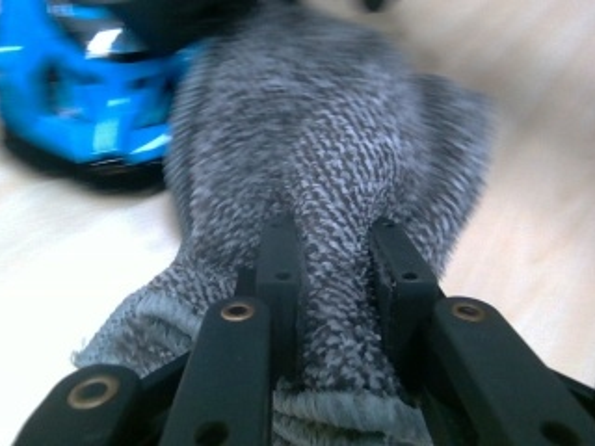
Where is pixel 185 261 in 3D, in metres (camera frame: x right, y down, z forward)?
(-0.027, 0.009, 0.095)

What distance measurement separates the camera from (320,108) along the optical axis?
0.103m

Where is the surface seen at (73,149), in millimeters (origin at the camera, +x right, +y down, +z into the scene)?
(-61, -20, 108)

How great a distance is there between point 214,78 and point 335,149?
0.036m

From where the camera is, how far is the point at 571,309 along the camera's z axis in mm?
162

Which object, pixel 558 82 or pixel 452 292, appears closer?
pixel 452 292

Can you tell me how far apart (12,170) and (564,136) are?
0.244m

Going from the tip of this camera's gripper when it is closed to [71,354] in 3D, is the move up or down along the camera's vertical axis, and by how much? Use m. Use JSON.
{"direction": "down", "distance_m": 0.025}

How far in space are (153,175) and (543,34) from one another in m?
0.254

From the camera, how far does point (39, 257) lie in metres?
0.108

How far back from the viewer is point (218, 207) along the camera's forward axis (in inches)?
3.81

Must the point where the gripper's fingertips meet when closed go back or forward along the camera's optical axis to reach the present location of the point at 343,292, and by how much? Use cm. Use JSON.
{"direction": "back", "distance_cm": 2.9}

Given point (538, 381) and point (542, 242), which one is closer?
point (538, 381)

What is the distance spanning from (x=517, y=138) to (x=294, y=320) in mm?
175

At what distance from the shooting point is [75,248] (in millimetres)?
112

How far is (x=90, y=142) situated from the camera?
0.109m

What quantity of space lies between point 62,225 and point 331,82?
0.281 ft

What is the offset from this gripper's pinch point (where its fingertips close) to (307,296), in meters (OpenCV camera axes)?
(-0.006, 0.008, -0.030)

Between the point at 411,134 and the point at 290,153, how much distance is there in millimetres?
37

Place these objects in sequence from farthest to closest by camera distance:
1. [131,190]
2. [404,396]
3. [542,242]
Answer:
[542,242], [131,190], [404,396]

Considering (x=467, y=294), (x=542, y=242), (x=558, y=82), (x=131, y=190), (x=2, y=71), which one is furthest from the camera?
(x=558, y=82)

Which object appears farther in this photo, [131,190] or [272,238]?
[131,190]

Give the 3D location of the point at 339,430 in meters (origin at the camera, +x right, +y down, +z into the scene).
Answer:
(0.008, 0.040, 0.078)

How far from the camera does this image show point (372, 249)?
0.088 metres

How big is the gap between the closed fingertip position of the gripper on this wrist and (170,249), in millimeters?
46

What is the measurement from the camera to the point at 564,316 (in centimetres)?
15.9

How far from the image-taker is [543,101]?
0.719 ft
